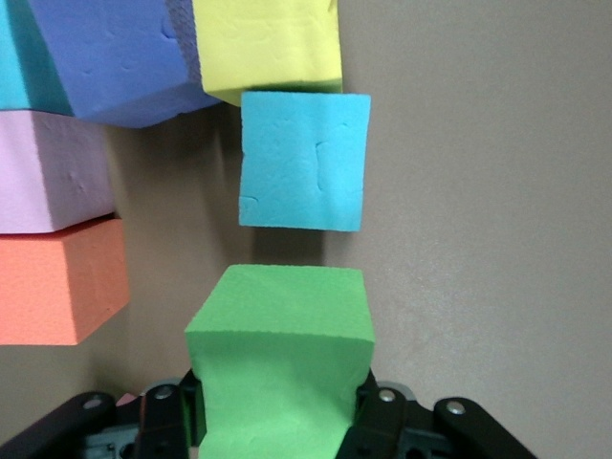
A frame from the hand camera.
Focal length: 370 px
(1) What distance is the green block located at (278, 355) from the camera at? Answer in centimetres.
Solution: 12.3 centimetres
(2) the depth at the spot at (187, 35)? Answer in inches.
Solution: 6.6 inches
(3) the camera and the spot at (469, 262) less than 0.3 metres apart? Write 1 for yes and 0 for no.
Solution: 1
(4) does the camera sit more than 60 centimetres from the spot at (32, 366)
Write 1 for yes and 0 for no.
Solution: 0
